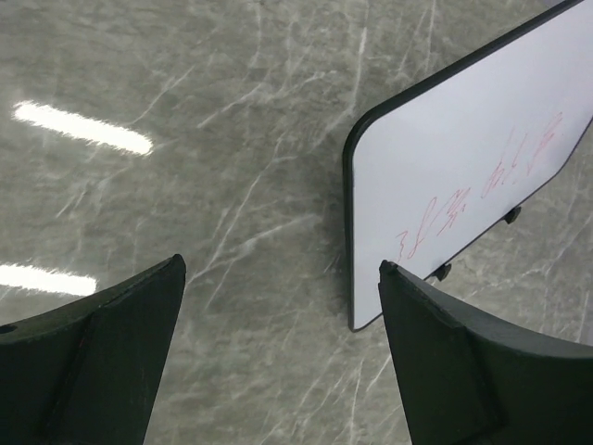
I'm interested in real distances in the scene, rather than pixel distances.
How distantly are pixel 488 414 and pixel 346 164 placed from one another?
0.556 feet

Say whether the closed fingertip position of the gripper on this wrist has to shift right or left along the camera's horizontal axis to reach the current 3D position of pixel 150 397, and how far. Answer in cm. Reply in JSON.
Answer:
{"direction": "left", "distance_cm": 4.2}

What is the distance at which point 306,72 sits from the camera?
39.4cm

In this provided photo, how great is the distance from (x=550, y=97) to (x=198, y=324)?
1.360 feet

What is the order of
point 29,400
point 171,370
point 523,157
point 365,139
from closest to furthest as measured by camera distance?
1. point 29,400
2. point 365,139
3. point 171,370
4. point 523,157

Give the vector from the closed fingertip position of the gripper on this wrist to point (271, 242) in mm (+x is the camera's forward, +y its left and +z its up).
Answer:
(251, 21, -2)

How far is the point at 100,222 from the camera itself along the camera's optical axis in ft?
1.080

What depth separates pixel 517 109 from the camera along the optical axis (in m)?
0.315

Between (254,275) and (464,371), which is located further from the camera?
(254,275)

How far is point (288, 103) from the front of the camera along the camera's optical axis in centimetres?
39.0

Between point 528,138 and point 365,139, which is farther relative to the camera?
point 528,138

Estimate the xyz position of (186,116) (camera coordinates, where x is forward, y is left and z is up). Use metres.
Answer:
(0.349, 0.105, 0.105)

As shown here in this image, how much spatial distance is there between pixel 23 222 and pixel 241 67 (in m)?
0.244

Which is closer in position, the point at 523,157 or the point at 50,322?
the point at 50,322

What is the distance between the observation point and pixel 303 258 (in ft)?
1.374

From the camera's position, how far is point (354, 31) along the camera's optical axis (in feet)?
1.351

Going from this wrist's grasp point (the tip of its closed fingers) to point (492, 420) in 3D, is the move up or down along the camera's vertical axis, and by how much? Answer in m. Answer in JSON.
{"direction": "down", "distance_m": 0.021}

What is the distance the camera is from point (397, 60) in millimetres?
440

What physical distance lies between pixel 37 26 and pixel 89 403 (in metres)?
0.337

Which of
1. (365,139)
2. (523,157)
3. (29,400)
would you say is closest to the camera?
(29,400)

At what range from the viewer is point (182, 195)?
356mm

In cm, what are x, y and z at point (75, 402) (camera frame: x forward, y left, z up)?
(7.5, 4.6, -3.7)

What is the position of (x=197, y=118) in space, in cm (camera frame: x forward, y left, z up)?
(35.4, 9.5, 10.4)

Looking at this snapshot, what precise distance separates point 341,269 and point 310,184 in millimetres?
111

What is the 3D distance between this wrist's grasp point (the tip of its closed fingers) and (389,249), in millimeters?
209

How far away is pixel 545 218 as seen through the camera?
59.5cm

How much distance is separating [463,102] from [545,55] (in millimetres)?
96
